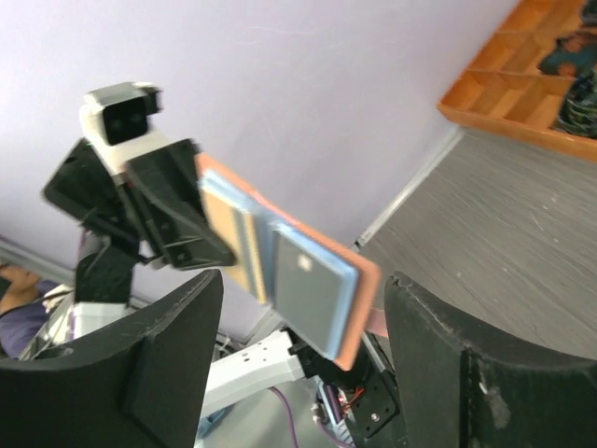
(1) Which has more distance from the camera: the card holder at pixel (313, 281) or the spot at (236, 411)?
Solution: the spot at (236, 411)
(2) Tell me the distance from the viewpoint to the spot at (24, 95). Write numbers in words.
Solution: sixty-two centimetres
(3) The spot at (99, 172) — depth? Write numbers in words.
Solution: thirty-nine centimetres
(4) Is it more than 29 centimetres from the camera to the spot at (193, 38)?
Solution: yes
